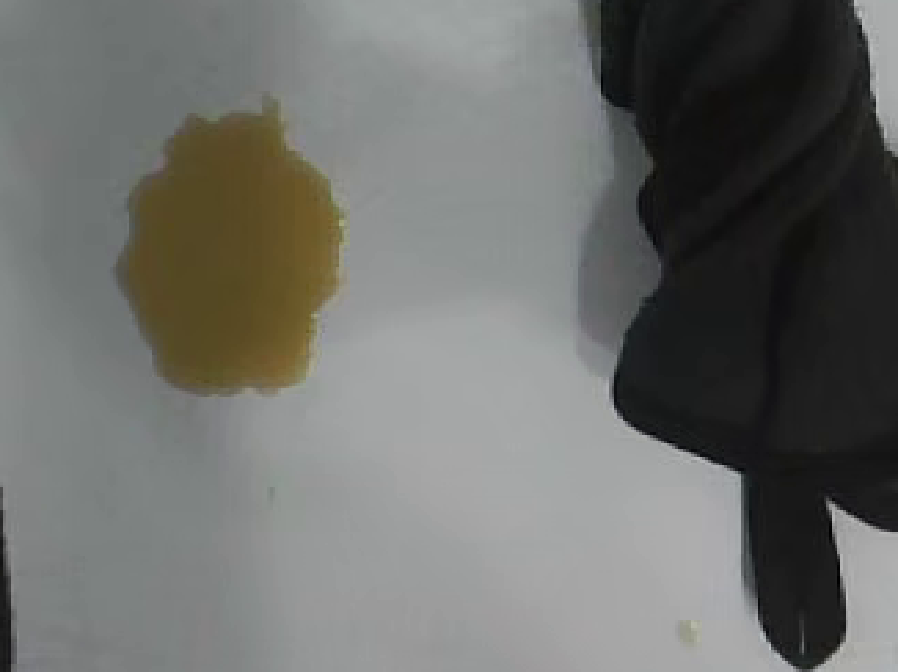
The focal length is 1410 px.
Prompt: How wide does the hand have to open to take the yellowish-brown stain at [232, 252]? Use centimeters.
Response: 4.8 cm

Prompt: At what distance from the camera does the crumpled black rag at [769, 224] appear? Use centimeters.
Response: 23.5 cm

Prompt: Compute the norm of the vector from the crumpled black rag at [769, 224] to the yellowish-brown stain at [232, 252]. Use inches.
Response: 4.5 in

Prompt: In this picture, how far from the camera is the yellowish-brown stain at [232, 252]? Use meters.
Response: 0.292 m

